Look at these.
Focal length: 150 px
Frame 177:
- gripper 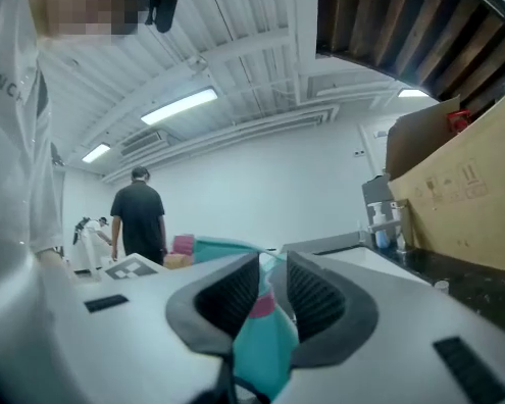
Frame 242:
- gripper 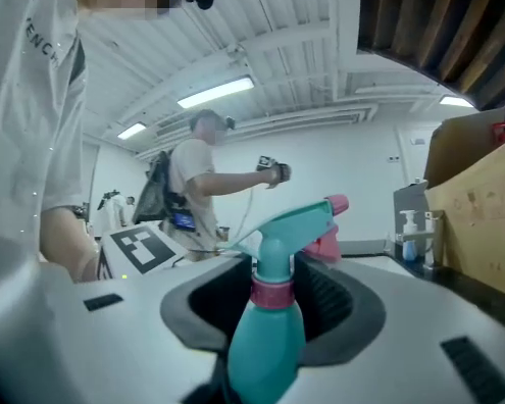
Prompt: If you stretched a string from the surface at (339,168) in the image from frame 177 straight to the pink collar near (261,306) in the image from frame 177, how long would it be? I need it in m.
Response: Going straight from the surface at (339,168) in the image from frame 177 to the pink collar near (261,306) in the image from frame 177 covers 2.64 metres.

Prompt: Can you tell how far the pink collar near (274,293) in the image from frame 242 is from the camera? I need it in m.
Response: The z-distance from the camera to the pink collar near (274,293) in the image from frame 242 is 0.09 metres.

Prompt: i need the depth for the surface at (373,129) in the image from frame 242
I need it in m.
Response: The distance between the lens and the surface at (373,129) in the image from frame 242 is 1.89 metres.

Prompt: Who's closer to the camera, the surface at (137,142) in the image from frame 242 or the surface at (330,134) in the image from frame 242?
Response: The nearer to the camera, of the surface at (137,142) in the image from frame 242 and the surface at (330,134) in the image from frame 242, is the surface at (330,134) in the image from frame 242.

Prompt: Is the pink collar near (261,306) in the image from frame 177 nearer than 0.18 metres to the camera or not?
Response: yes

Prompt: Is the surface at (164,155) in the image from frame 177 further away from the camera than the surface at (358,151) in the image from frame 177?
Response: yes

